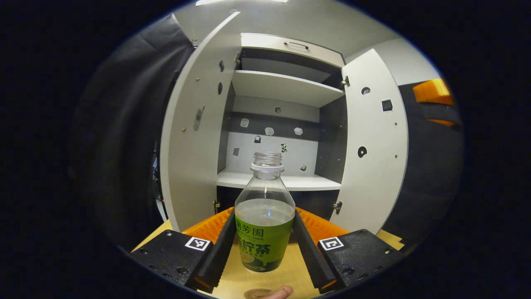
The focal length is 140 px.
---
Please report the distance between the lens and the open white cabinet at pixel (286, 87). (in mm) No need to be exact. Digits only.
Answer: 493
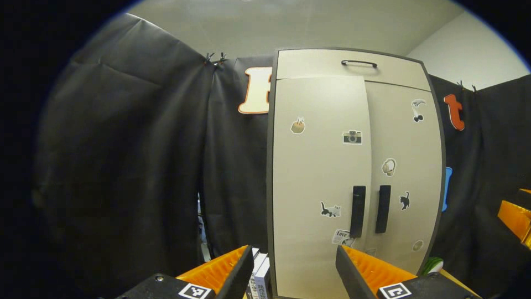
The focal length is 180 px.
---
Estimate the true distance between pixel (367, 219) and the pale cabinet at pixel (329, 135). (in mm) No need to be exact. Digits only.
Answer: 253
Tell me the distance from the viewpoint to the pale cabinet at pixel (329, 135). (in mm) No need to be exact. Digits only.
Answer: 397
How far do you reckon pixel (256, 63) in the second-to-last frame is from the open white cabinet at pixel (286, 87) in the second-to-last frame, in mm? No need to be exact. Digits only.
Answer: 227
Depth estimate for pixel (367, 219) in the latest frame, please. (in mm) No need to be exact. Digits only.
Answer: 339
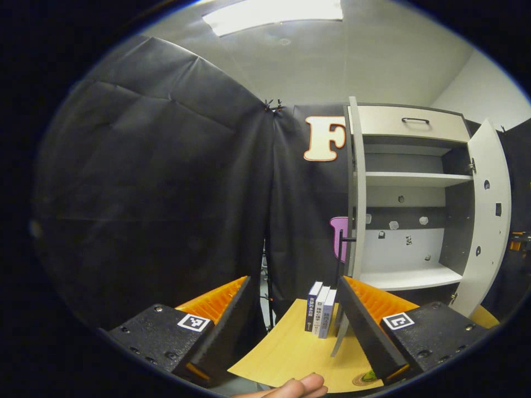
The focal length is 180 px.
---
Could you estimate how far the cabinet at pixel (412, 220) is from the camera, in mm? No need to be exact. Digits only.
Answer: 584
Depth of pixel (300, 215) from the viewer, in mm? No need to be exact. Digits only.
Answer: 903
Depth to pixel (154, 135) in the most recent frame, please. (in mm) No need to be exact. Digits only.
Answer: 371
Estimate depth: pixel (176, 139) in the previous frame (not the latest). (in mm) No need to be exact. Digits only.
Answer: 658
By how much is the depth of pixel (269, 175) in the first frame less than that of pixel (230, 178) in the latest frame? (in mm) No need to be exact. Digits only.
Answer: 532
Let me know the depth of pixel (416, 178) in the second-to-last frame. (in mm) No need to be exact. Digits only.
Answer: 324
